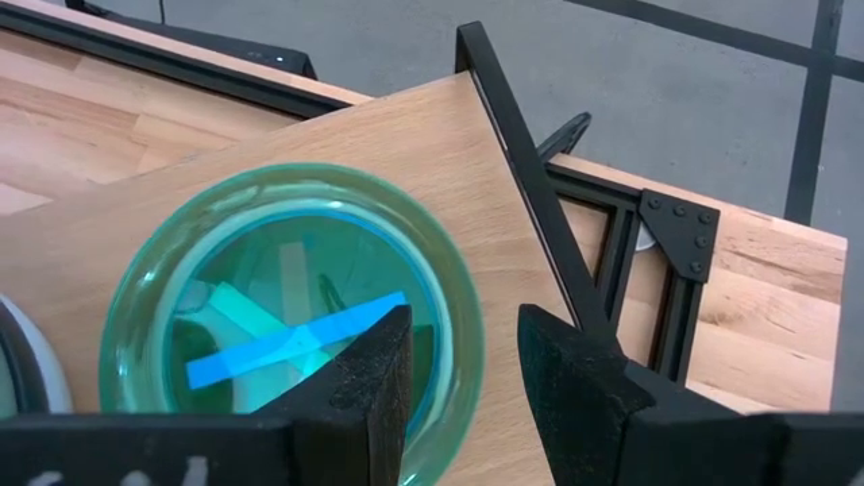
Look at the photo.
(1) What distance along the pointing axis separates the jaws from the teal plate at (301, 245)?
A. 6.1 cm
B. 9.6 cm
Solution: B. 9.6 cm
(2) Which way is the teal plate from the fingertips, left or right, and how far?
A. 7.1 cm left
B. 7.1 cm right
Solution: A. 7.1 cm left
